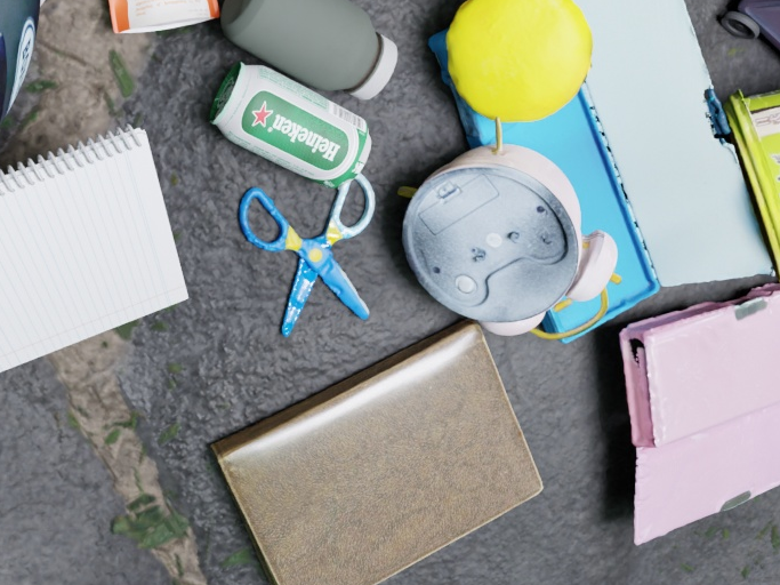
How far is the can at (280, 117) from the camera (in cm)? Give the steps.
Endpoints: (216, 90), (365, 164)
Physical size ≈ 10.9 cm
Apparent size = √((365 − 216)² + (164 − 90)²) = 166 px
Focal length ≈ 1050 px
Distance = focal length × physical size ÷ apparent size = 1050 × 10.9 ÷ 166 = 68.9 cm
